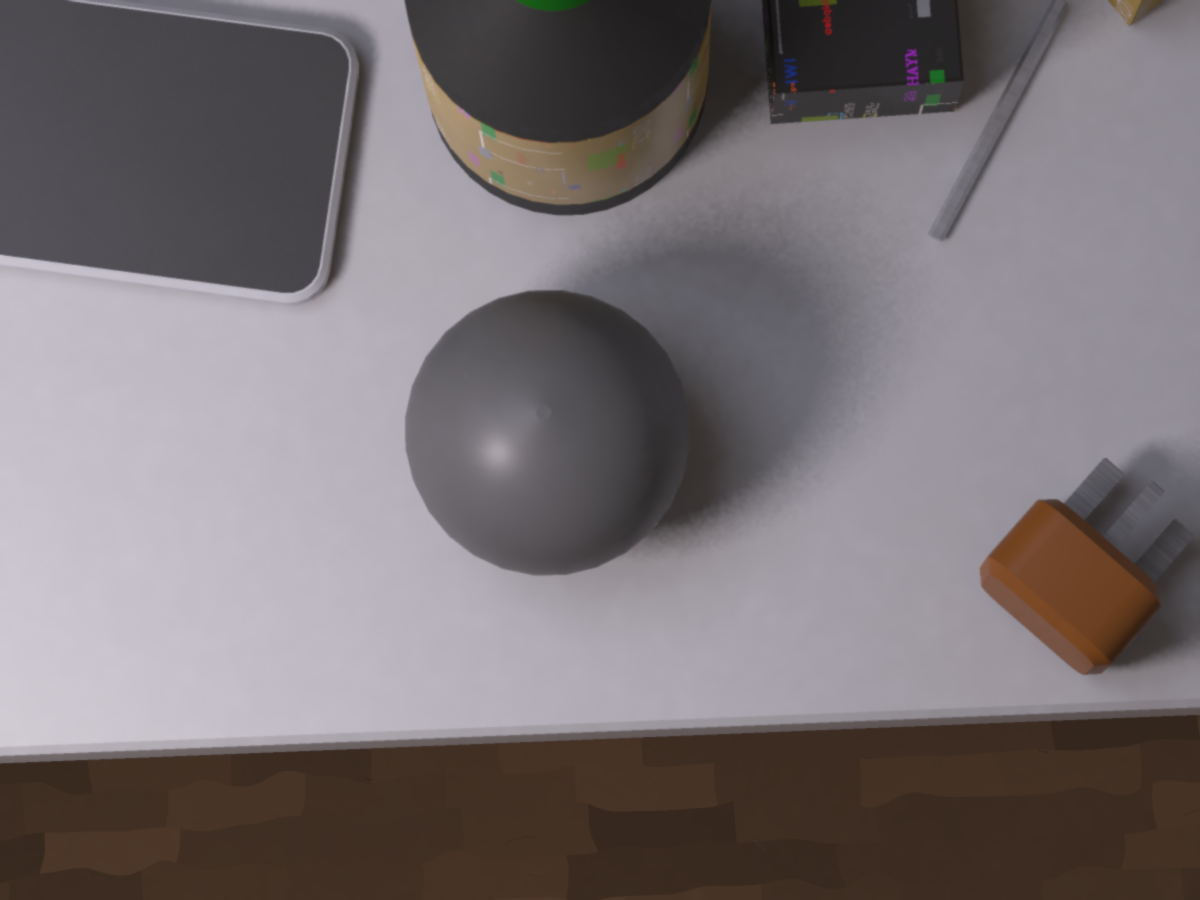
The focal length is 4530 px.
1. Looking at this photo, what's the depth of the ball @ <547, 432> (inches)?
Approximately 40.3 inches.
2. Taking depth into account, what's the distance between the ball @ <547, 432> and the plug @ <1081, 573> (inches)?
Approximately 5.1 inches.
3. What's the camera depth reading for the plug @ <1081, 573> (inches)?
Approximately 41.0 inches.
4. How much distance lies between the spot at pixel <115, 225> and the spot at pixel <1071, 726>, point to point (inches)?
Approximately 36.6 inches.
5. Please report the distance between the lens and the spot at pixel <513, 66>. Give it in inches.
Approximately 38.7 inches.
